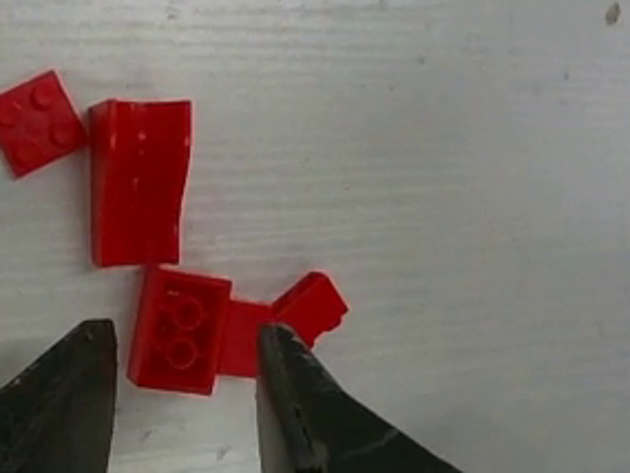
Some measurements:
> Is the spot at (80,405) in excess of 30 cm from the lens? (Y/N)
N
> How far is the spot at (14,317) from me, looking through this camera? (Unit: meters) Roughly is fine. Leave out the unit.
0.16
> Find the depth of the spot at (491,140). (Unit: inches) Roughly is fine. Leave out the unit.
8
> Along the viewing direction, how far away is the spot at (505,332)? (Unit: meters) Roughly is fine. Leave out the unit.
0.21
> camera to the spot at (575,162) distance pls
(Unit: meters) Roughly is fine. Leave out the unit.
0.22
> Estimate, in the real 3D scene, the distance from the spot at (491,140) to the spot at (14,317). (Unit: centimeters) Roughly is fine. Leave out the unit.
12
